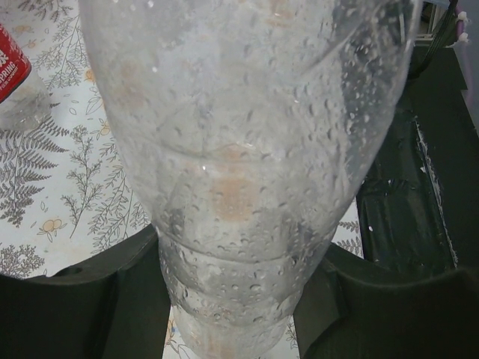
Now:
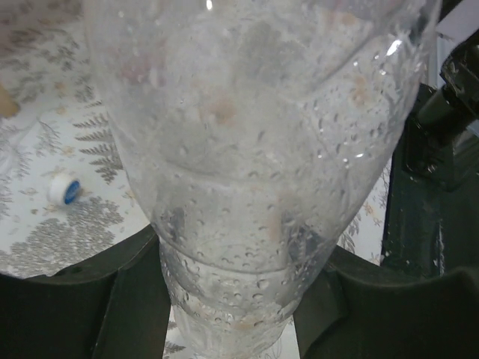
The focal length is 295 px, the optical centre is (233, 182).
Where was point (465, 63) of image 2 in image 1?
out of view
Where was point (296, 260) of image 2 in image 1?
moved
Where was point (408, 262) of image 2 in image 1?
[390, 181]
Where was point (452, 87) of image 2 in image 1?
out of view
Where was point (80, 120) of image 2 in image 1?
out of view
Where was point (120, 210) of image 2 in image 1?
[38, 251]
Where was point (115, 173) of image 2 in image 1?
[23, 212]
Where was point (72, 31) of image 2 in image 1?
out of view
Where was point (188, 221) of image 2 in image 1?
moved
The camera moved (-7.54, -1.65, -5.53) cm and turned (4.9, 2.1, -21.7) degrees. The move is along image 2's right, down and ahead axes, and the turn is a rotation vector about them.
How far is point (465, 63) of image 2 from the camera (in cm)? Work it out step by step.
In image 1: out of view, so can't triangulate
Estimated depth ≈ 33.4 cm
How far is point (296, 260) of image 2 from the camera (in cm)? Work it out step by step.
In image 1: it moved, so can't triangulate
Estimated depth ≈ 7.6 cm
